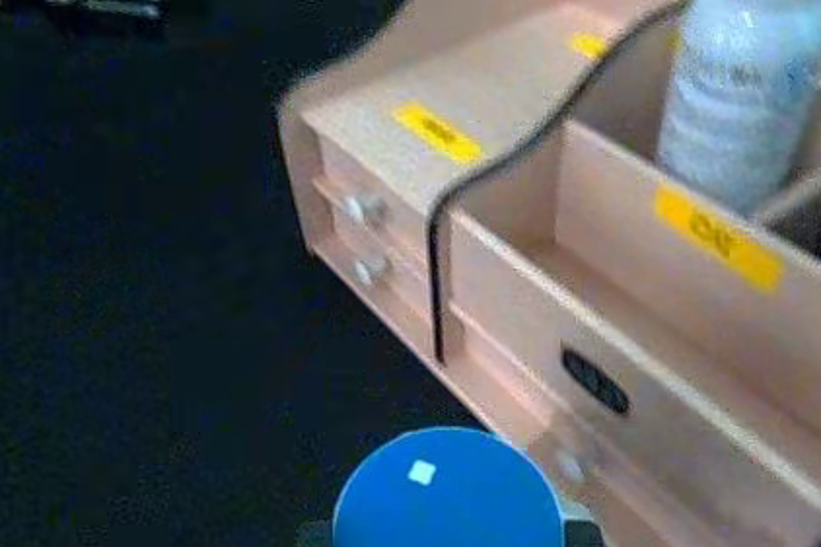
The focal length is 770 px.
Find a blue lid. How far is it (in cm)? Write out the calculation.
Location: (446, 530)
Edge pixels: (335, 539), (563, 539)
Apparent size = 563 - 335 = 228 px
True size ≈ 4.5 cm
Depth = focal length · true size / apparent size = 770 · 4.5 / 228 = 15.2 cm
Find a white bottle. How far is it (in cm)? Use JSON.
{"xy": [757, 30], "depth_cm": 22.4}
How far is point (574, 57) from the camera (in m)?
0.37
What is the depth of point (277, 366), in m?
0.35
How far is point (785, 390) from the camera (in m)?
0.26
